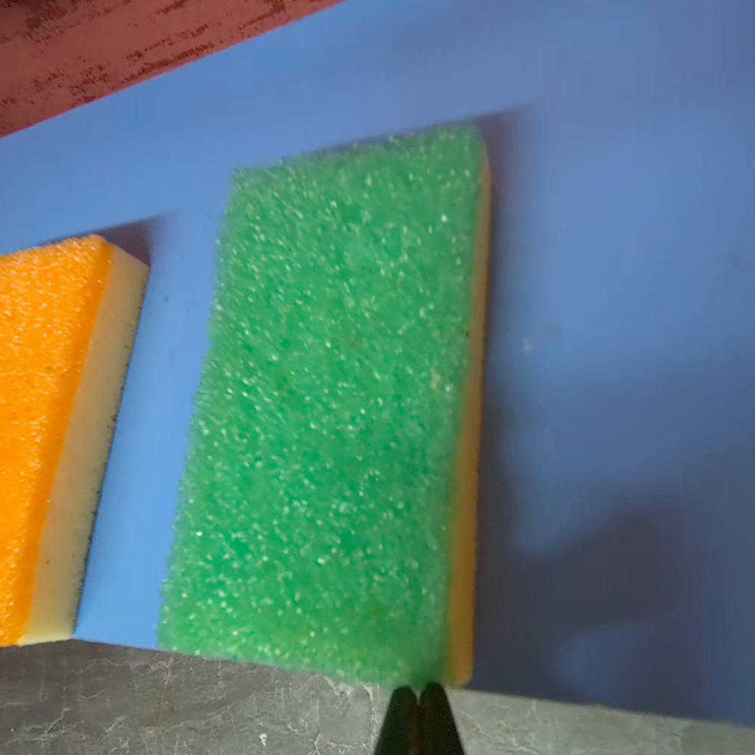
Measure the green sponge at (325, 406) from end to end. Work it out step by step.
Physical size ≈ 11.6 cm
Edges: (314, 670), (337, 148)
Size in the image = √((337 - 314)² + (670 - 148)²) = 523 px
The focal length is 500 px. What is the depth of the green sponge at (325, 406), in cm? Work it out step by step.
Depth = focal length × physical size / size in the image = 500 × 11.6 / 523 = 11.1 cm
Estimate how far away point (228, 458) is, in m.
0.116
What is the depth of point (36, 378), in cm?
15.0
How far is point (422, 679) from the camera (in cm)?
9.1
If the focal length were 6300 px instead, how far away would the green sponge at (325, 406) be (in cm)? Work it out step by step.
Depth = focal length × physical size / size in the image = 6300 × 11.6 / 523 = 139.7 cm
